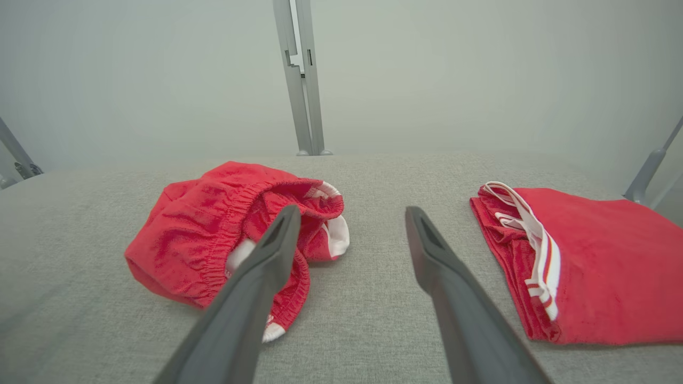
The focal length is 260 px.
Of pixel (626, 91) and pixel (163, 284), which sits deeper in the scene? Pixel (626, 91).
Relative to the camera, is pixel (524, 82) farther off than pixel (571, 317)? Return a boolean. True
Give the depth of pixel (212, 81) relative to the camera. 68.1 cm.
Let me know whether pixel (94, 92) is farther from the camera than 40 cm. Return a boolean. True
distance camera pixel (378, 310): 21.4 cm.
